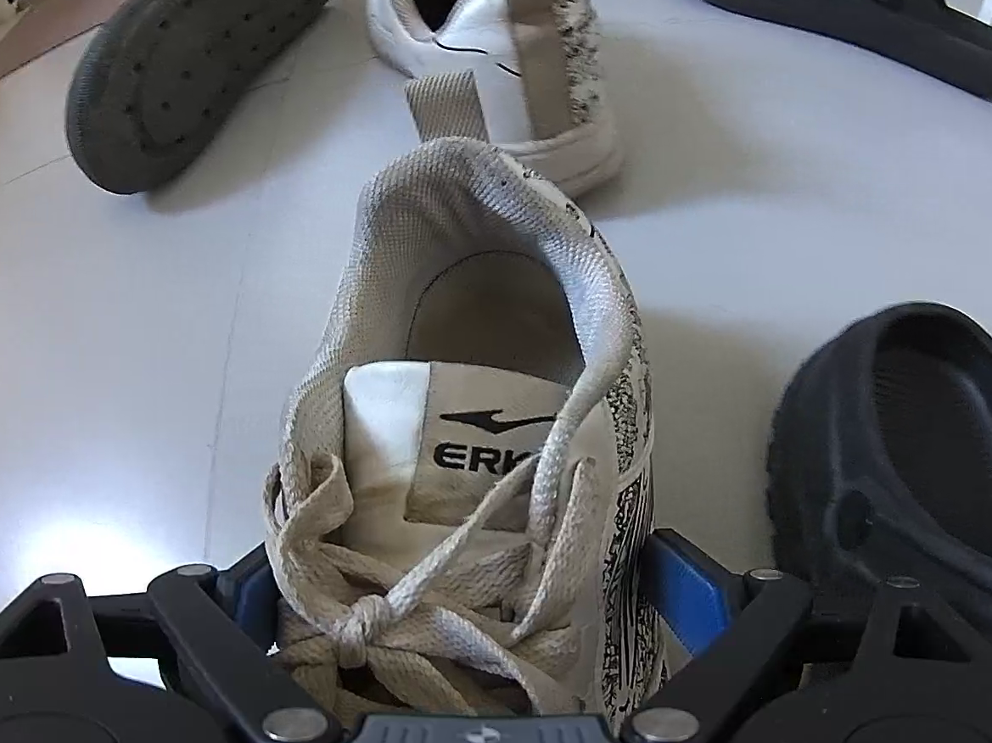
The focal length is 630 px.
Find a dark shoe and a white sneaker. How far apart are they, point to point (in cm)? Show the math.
Dark shoe: pixel (159, 80), depth ≈ 30.6 cm
White sneaker: pixel (460, 482), depth ≈ 12.0 cm
Offset across the image ≈ 27.9 cm
Depth offset = 30.6 − 12.0 = 18.6 cm
Total distance = √(offset across the image² + depth offset²) = √(27.9² + 18.6²) = 33.5 cm
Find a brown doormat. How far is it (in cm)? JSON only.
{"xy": [59, 10], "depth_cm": 67.9}
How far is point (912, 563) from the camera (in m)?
0.121
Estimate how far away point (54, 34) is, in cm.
61.5
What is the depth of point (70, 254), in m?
0.345
